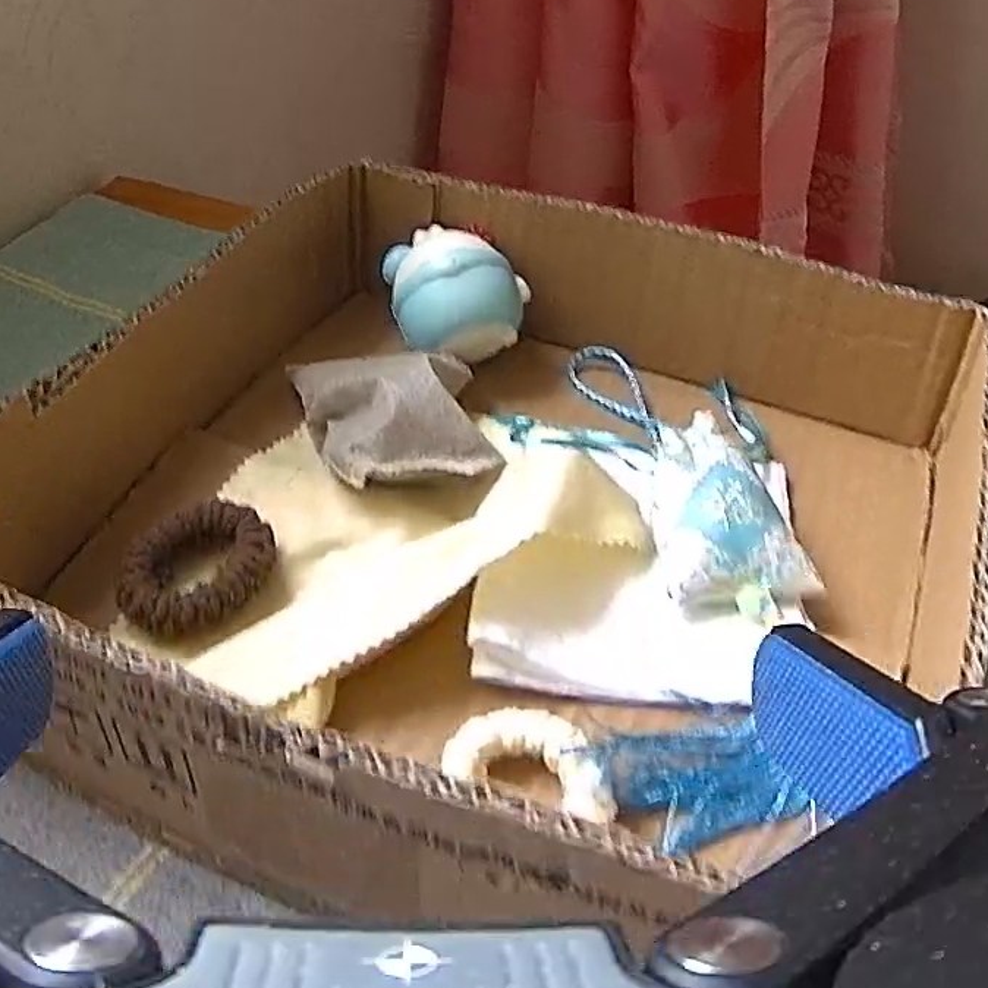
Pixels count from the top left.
[request] If a zoomed-in crop is centered on the blue plush toy and I want it on the blue tasselled sachet located at (723, 528) instead, which way do I slide the crop, right or left?
[A] right
[B] left
[reply] A
[request] If the image is turned a quarter turn clockwise, does the blue tasselled sachet located at (723, 528) end up lower or higher than the brown scrunchie?
[A] lower
[B] higher
[reply] A
[request] Laying a cloth over one half of the frame, right or left, which half leaves the brown scrunchie uncovered?
[A] right
[B] left
[reply] A
